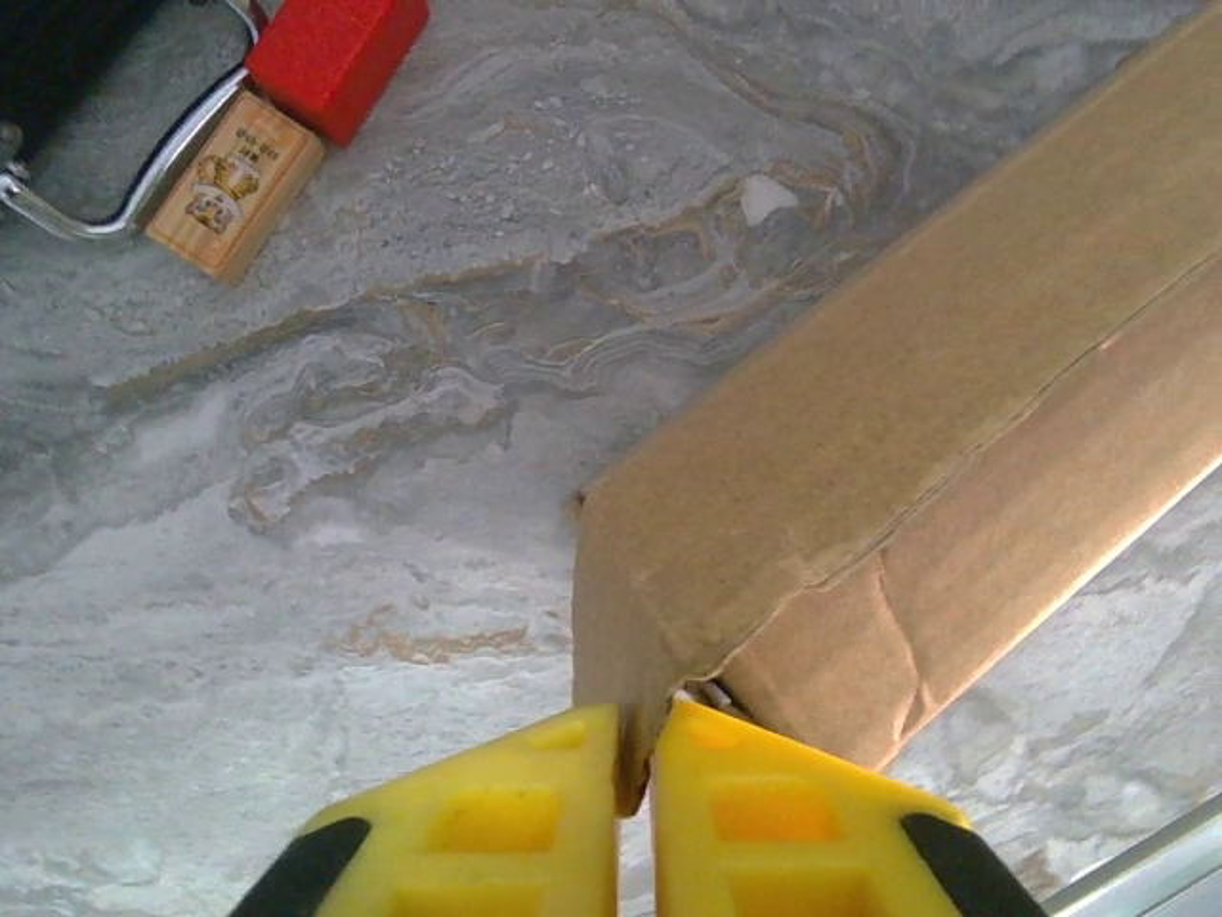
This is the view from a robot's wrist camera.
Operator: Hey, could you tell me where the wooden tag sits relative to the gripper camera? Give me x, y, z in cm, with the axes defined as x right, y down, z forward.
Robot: -13.1, -9.4, 25.1
